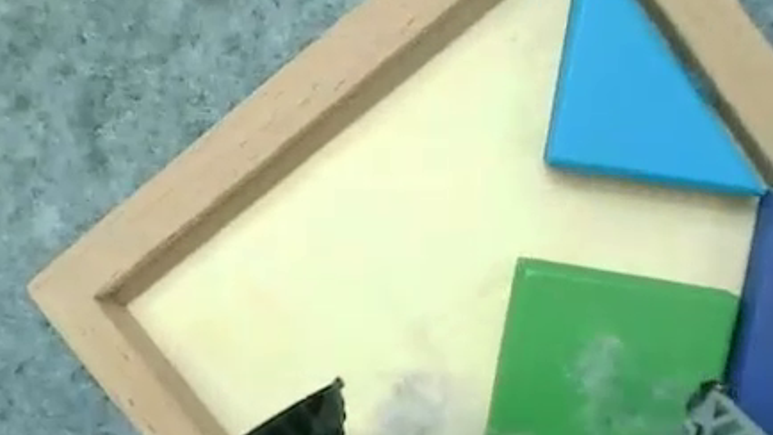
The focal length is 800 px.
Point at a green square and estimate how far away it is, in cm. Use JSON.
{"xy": [608, 352], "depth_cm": 12.6}
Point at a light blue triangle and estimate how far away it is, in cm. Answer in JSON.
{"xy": [631, 116], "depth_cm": 12.0}
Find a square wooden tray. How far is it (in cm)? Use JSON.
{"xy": [339, 232], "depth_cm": 13.4}
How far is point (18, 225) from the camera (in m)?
0.147
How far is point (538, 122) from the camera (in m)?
0.128
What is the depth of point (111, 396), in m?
0.141
